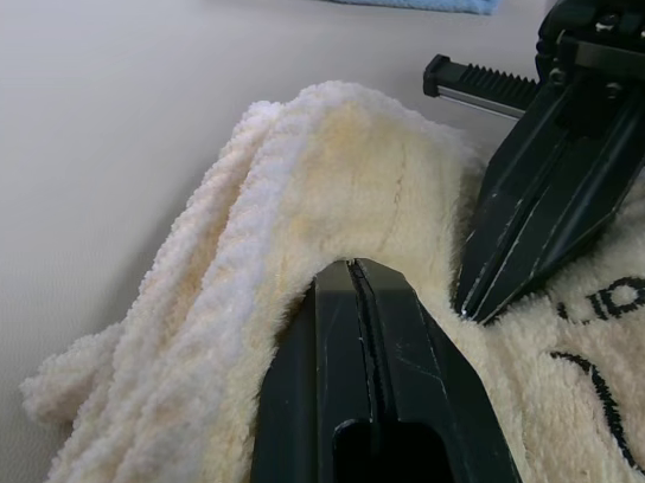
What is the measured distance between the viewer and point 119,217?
13.5cm

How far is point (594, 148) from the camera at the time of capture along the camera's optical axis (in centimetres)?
11.1

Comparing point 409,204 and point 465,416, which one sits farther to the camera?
point 409,204

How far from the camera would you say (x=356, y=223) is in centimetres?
10.2

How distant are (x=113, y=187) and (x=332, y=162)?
7.9 cm

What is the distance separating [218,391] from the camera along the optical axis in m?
0.061

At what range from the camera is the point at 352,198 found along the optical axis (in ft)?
0.343

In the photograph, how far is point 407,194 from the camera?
112mm

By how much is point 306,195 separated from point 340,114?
0.084 feet

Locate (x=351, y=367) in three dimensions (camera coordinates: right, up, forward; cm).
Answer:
(0.4, -1.7, 6.3)

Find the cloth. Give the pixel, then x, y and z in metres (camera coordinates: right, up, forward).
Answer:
[285,185], at (-0.007, 0.011, 0.090)

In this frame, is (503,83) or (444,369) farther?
(503,83)

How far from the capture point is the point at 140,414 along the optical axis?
0.207ft

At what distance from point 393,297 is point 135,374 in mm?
42

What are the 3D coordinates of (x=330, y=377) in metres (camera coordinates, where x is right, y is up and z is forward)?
(0.001, -0.018, 0.061)

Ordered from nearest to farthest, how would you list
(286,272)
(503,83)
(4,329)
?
(286,272) < (4,329) < (503,83)

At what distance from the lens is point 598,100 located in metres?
0.117
